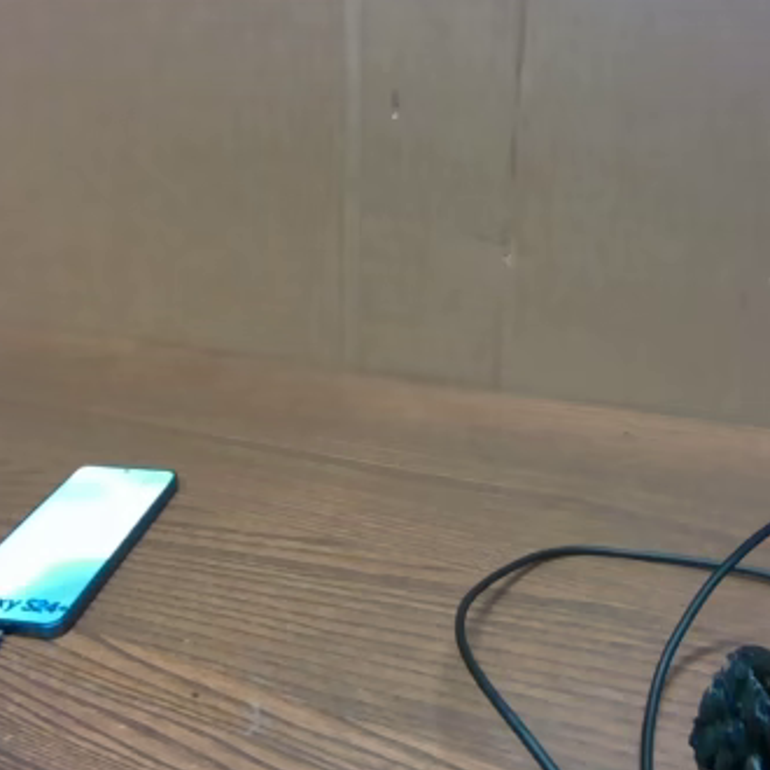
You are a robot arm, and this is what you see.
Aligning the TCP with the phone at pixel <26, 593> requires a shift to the left.
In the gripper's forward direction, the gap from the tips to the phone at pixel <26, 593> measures 9.8 in.
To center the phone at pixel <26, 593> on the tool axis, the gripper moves 6.9 in to the left and 7.3 in down.
